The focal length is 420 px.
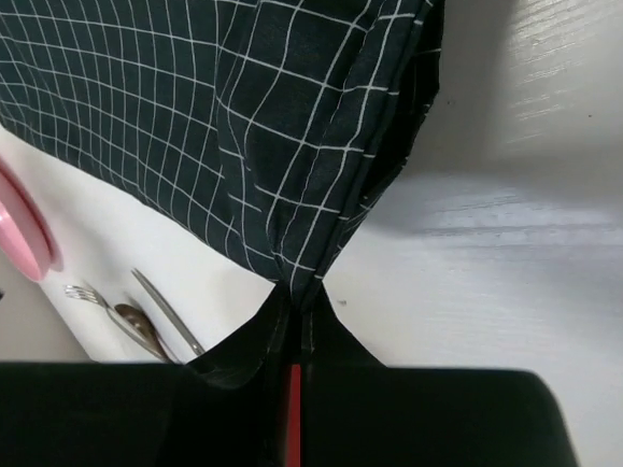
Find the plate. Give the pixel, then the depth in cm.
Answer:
[13,220], 50.6 cm

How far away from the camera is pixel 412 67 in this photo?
11.9 cm

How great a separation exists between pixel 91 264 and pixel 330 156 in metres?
0.448

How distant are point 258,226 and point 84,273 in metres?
0.454

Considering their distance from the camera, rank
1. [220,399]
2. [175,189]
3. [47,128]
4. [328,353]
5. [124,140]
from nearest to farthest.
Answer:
[220,399] → [328,353] → [175,189] → [124,140] → [47,128]

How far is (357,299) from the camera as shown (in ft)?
0.709

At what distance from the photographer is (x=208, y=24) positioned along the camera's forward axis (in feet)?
0.553

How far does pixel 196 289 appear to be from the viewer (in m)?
0.336

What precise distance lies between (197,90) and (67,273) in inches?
19.69

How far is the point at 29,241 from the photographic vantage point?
52.4 cm

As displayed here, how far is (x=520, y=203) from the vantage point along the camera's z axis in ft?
0.453

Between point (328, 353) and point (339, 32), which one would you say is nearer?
point (328, 353)

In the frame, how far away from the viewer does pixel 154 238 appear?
1.105 ft

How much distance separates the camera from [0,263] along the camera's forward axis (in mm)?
743

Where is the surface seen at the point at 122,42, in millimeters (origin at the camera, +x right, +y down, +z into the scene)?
(-95, -96, 212)

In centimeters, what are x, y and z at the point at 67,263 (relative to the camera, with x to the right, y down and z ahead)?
(-32.0, 3.9, 55.5)

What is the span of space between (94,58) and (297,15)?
0.532 feet

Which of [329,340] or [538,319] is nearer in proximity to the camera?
[329,340]
